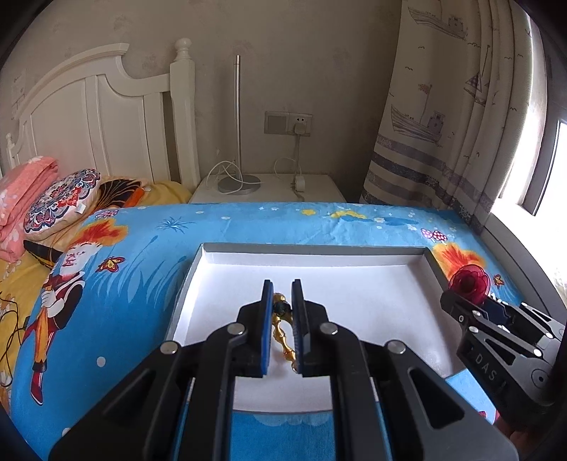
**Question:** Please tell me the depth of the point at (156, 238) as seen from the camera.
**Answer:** Approximately 10.9 inches

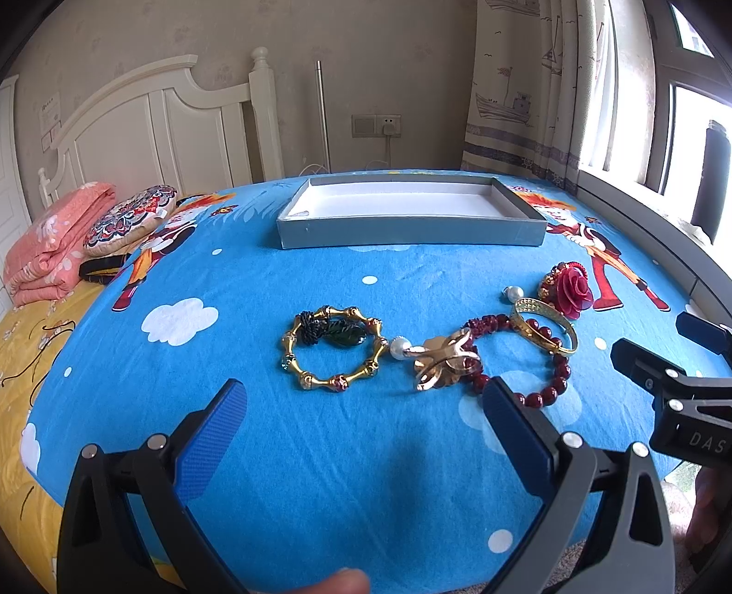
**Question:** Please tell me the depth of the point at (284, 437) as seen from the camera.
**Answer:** Approximately 5.4 inches

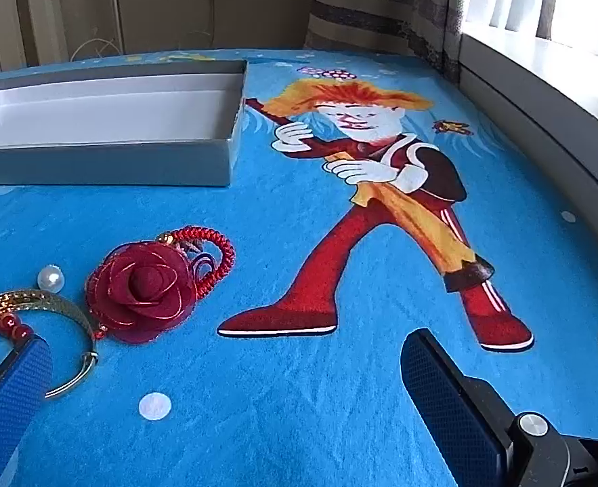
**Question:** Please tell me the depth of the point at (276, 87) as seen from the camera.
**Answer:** Approximately 15.7 inches

